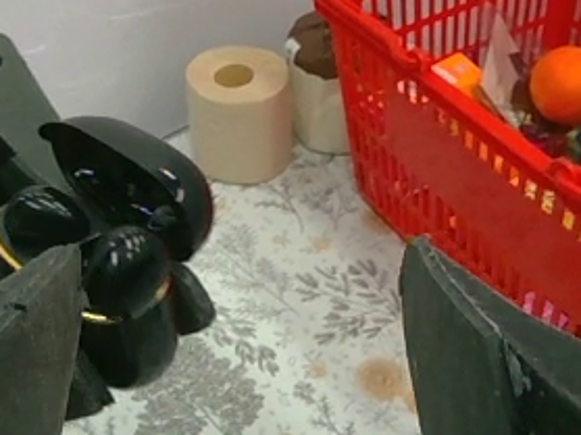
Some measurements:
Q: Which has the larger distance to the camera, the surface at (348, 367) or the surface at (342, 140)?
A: My answer is the surface at (342, 140).
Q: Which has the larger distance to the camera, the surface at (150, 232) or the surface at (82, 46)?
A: My answer is the surface at (82, 46).
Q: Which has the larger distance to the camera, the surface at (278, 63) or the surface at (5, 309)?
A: My answer is the surface at (278, 63).
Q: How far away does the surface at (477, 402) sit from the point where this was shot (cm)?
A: It's roughly 10.4cm from the lens.
